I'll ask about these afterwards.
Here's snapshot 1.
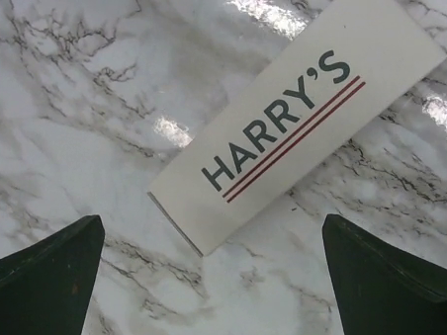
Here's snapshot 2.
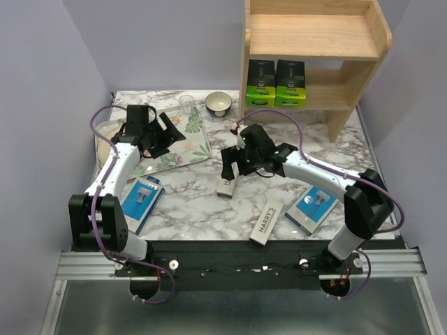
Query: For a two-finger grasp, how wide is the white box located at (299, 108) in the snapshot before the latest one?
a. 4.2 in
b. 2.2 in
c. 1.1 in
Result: b
